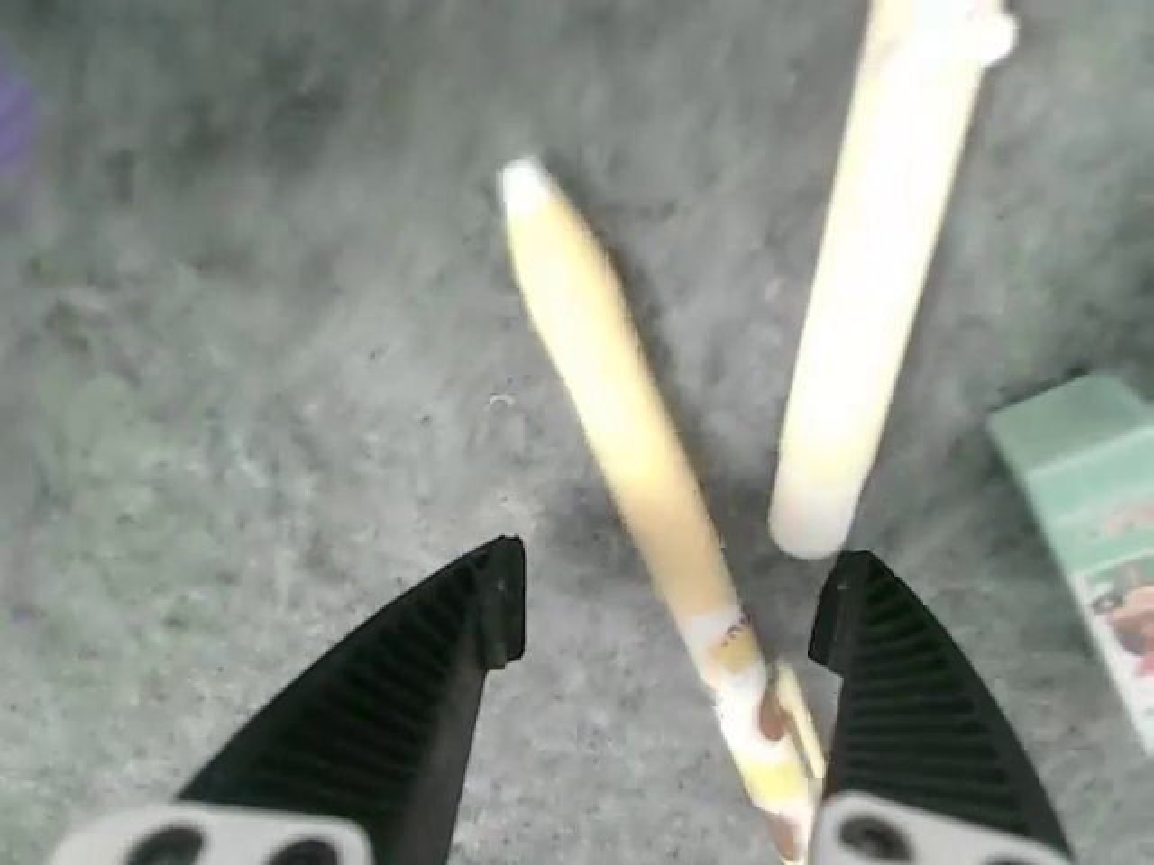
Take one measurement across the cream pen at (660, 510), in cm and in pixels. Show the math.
True span ≈ 1.2 cm
Opposite edges: (627, 526), (701, 493)
Apparent span = √((701 - 627)² + (526 - 493)²) = 81 px
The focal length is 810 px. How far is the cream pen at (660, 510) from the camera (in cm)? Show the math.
Depth = focal length · true span / apparent span = 810 · 1.2 / 81 = 12.0 cm
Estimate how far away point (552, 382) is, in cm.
11.6
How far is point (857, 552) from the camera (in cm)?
12.4
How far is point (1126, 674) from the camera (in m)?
0.12
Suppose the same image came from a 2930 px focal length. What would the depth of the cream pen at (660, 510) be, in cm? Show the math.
Depth = focal length · true span / apparent span = 2930 · 1.2 / 81 = 43.4 cm
